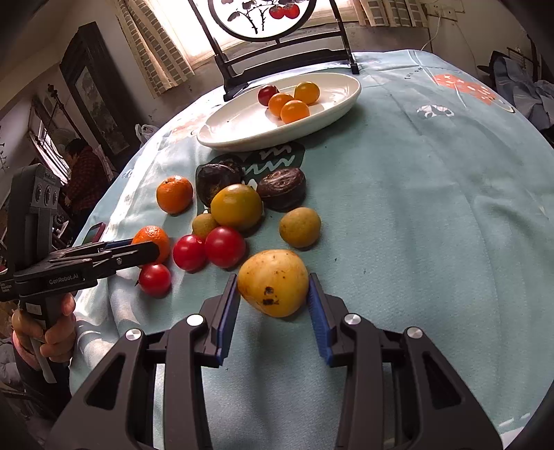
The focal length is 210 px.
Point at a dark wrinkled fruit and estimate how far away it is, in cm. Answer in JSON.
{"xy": [281, 191], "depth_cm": 16.4}
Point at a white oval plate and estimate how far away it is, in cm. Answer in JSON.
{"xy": [243, 125], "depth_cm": 31.6}
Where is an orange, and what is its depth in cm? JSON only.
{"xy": [173, 194], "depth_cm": 21.6}
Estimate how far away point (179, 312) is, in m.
0.15
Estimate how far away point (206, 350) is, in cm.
6.3
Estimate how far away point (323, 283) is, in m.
0.13
